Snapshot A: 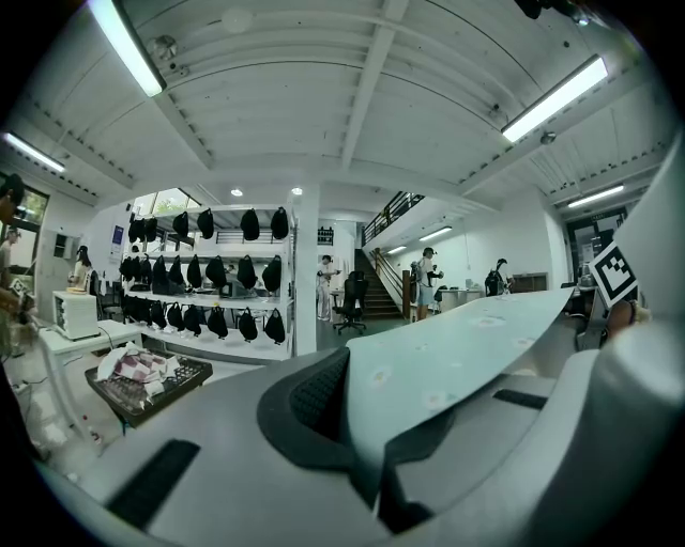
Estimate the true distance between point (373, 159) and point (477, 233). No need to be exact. ~3.0 meters
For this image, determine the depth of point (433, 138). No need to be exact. ~1.4 meters
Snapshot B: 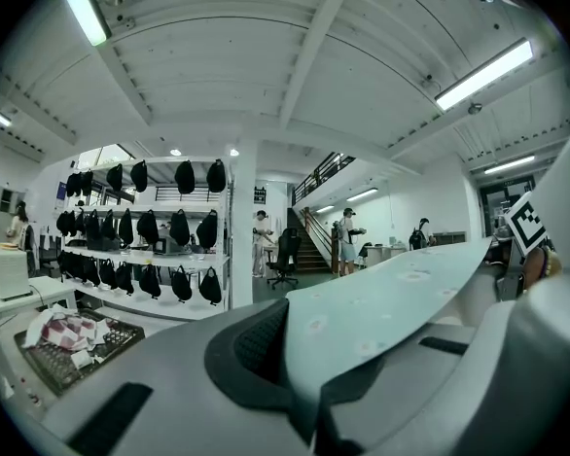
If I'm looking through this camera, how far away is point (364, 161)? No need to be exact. ~2.8 meters
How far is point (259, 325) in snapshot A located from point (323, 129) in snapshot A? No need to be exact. ~2.9 meters
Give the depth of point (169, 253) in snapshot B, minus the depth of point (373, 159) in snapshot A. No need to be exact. -0.7 meters
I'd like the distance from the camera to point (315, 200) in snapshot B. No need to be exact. ~4.9 meters
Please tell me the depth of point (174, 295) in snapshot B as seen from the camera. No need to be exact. ~1.2 meters
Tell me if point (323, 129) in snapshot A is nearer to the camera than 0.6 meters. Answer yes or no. no
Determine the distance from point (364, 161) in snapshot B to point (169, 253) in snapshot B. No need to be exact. ~3.6 meters
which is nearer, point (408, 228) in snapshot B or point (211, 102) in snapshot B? point (211, 102) in snapshot B
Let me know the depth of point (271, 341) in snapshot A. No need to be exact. ~1.4 meters
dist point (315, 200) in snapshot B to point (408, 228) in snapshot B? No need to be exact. ~2.9 meters
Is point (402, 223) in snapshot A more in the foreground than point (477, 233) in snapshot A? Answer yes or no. no
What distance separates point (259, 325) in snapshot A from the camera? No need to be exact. ~2.4 meters
